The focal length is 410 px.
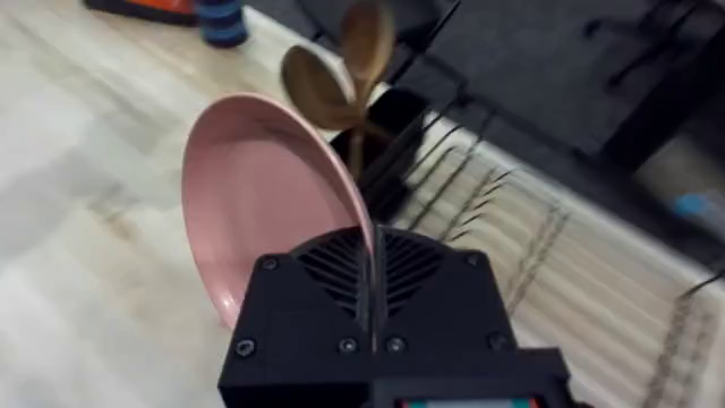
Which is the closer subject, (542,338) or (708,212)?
(542,338)

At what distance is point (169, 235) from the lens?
489mm

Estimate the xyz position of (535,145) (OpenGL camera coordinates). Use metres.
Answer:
(0.786, 0.246, -1.943)

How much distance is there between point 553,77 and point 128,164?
2283mm

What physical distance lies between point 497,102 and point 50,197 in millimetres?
2004

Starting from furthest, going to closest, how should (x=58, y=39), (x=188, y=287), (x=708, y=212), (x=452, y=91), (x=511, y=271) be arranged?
(x=452, y=91) → (x=708, y=212) → (x=58, y=39) → (x=511, y=271) → (x=188, y=287)

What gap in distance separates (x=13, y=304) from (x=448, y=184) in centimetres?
51.5

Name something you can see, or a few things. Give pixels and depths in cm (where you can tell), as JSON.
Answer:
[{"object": "plate", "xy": [273, 204]}, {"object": "rack", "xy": [476, 183], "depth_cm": 57.0}]

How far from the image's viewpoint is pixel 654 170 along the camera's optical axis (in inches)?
65.65

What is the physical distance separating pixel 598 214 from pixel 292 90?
44.1 centimetres

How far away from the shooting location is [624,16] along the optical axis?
2.661 m

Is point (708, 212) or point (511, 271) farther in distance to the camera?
point (708, 212)

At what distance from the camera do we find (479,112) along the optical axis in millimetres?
2012

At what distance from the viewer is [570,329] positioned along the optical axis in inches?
18.47

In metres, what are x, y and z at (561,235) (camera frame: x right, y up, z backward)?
(0.249, -0.048, -0.533)

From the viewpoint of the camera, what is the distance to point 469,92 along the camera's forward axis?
7.058ft

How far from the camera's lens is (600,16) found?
2.642 m

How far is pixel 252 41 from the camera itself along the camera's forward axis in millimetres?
689
